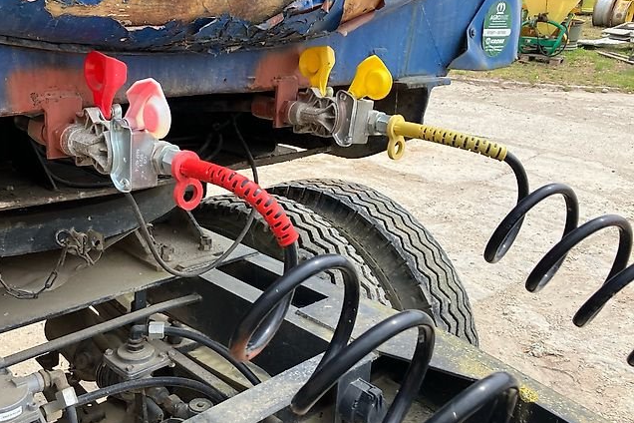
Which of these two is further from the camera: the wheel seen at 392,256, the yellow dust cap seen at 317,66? The wheel.
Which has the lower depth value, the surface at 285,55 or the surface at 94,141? The surface at 94,141.
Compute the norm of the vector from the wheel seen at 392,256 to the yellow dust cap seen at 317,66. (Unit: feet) 2.2 ft.
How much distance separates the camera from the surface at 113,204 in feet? 6.9 ft.
